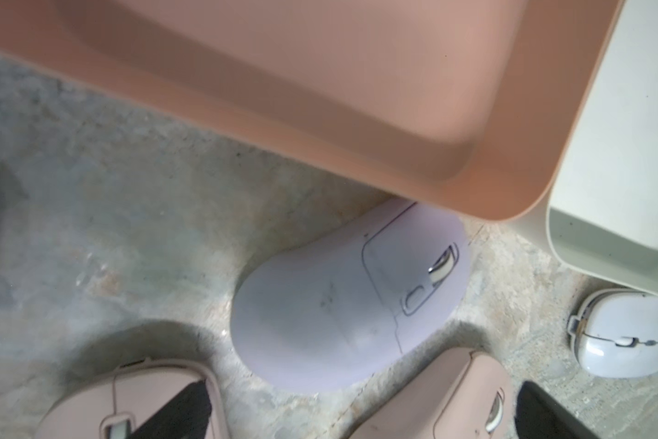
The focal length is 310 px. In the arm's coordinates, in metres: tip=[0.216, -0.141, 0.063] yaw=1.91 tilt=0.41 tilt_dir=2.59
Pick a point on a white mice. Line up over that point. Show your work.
White mice: at (340, 305)
Spot straight below the gripper: (342, 349)
Gap right in the image ≈ -0.001 m
Gap up in the image ≈ 0.016 m
Image right, in the arm's axes = (cos(yaw), sin(yaw)) = (cos(1.91), sin(1.91)) = (-0.333, 0.943)
Image up, in the arm's axes = (-sin(yaw), cos(yaw)) = (-0.943, -0.333)
Move = gap right × image right + gap up × image up = -0.001 × (-0.333, 0.943) + 0.016 × (-0.943, -0.333) = (-0.015, -0.006) m
Target = tip + move = (0.216, -0.141) + (-0.015, -0.006) = (0.201, -0.147) m
Distance to move = √((-0.015)² + (-0.006)²) = 0.016 m
Lined up before the move (within 0.02 m)? 0.016 < 0.02, so yes
